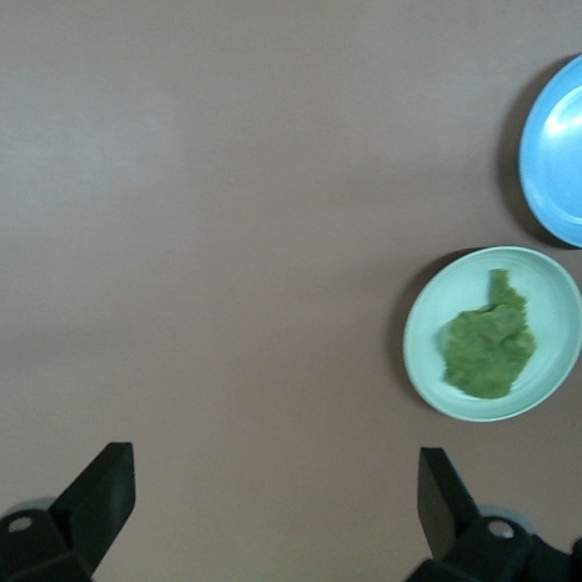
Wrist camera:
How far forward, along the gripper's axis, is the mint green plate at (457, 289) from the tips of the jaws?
352 millimetres
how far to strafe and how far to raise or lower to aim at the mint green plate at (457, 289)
right 169 millimetres; up 30 millimetres
